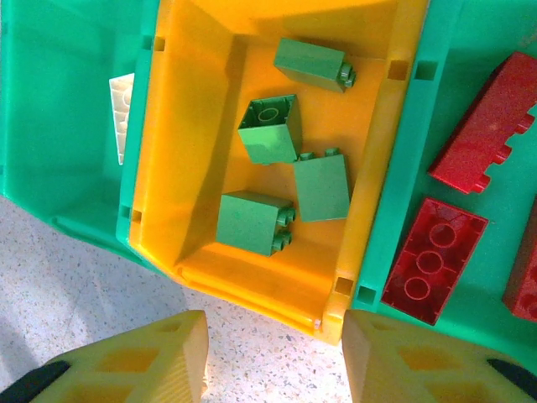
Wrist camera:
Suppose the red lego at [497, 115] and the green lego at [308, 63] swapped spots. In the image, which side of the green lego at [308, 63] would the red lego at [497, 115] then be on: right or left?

Left.

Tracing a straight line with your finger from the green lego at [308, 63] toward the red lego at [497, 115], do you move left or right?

Right.

